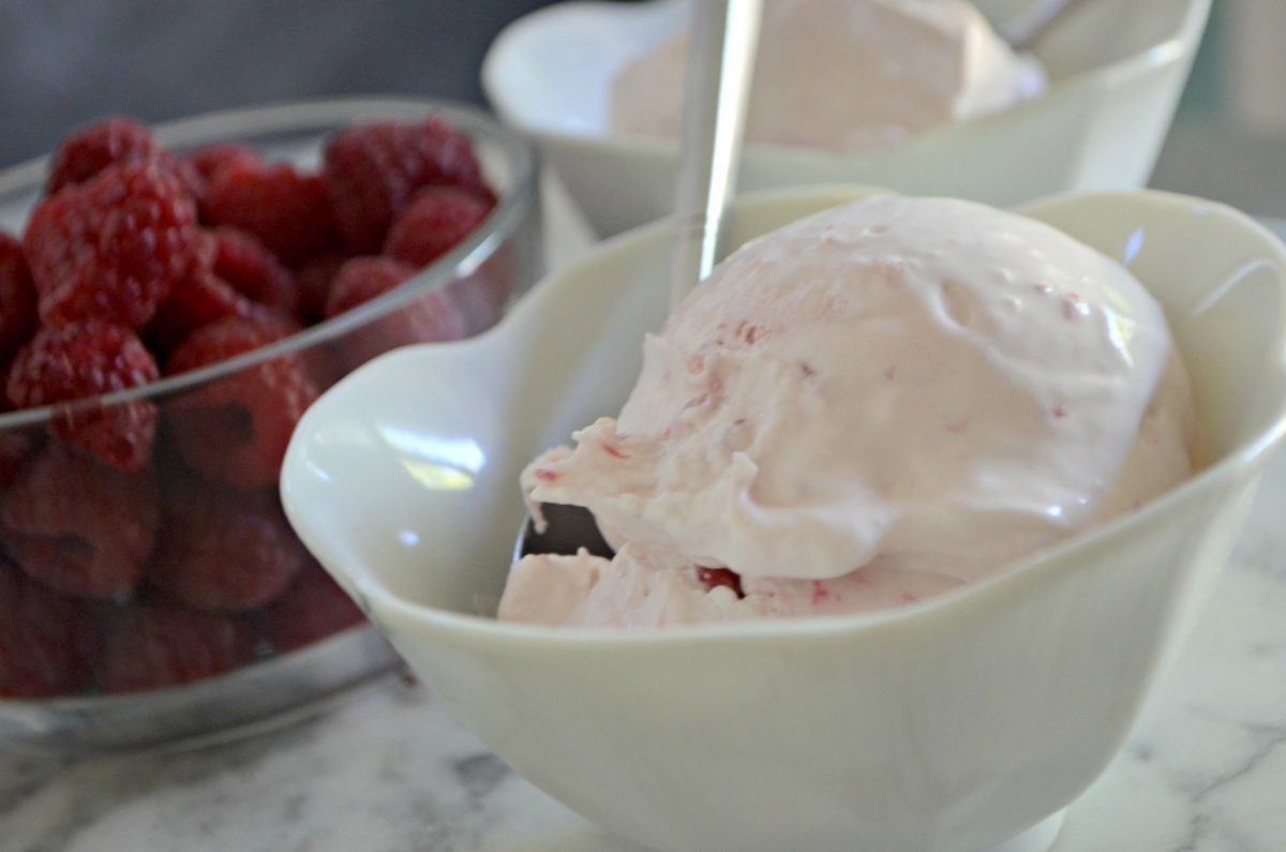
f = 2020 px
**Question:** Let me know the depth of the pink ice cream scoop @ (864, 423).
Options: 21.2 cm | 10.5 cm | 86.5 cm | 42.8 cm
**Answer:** 21.2 cm

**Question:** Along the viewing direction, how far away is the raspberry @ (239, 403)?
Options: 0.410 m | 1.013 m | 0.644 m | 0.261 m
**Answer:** 0.261 m

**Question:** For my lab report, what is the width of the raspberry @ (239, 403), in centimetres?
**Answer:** 2.1 cm

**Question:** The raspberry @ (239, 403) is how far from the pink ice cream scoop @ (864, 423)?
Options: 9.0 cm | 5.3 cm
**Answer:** 9.0 cm

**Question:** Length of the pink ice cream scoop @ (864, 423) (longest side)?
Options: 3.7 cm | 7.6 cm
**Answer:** 7.6 cm

